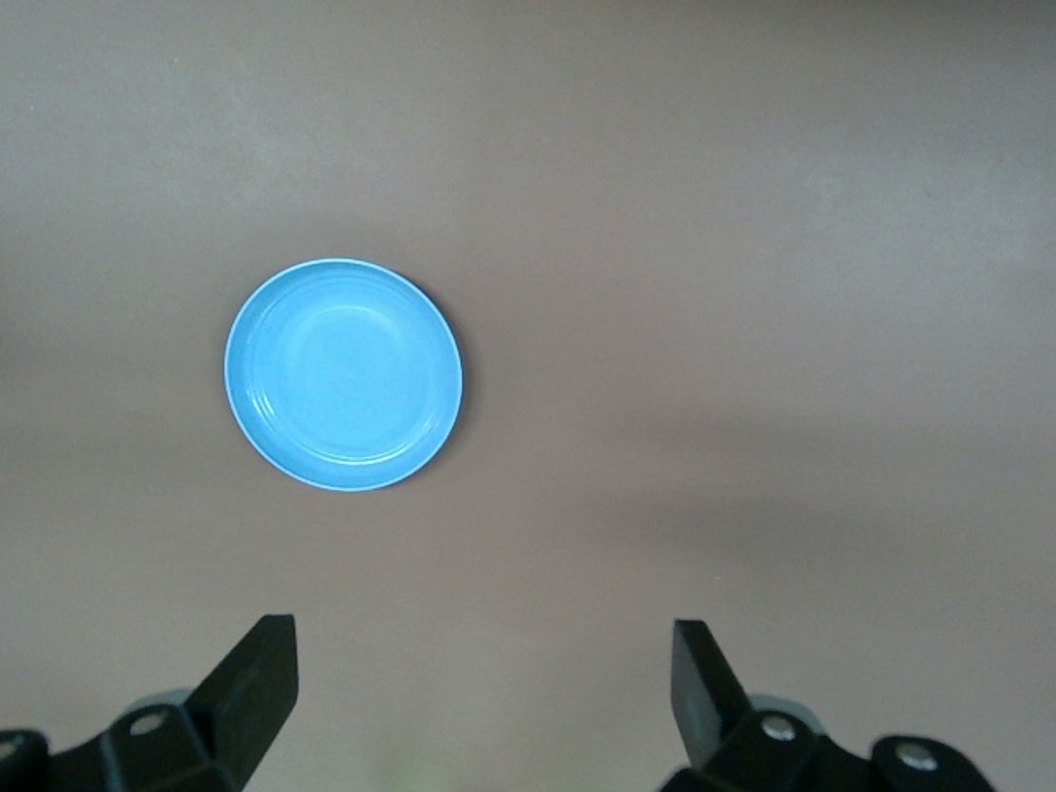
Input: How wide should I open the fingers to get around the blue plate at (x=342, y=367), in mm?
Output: roughly 197 mm
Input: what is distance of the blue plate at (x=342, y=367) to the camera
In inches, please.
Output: roughly 21.7 in
